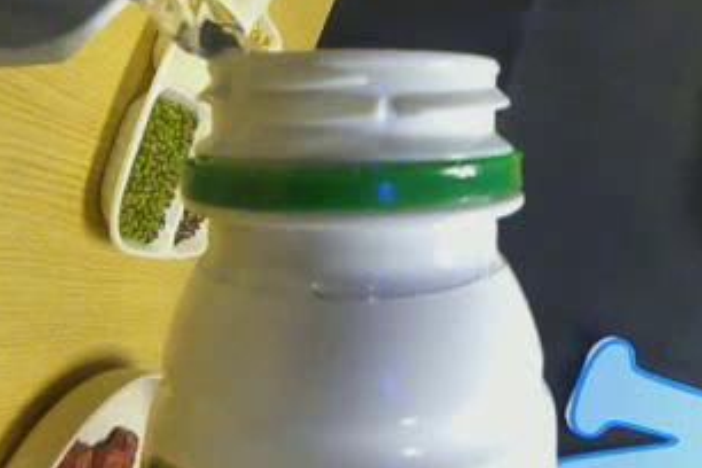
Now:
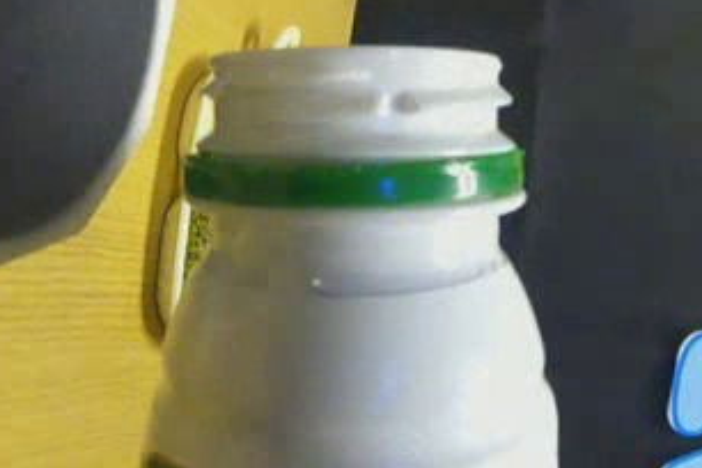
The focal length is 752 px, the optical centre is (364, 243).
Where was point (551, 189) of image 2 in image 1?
hidden
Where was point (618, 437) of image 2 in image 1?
hidden
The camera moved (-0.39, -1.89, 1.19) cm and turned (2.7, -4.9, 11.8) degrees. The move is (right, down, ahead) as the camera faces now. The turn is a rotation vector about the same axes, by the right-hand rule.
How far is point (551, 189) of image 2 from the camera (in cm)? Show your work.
Match in image 1: hidden, so can't triangulate
Estimated depth ≈ 75.0 cm
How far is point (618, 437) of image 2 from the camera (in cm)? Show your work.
Match in image 1: hidden, so can't triangulate
Estimated depth ≈ 71.4 cm
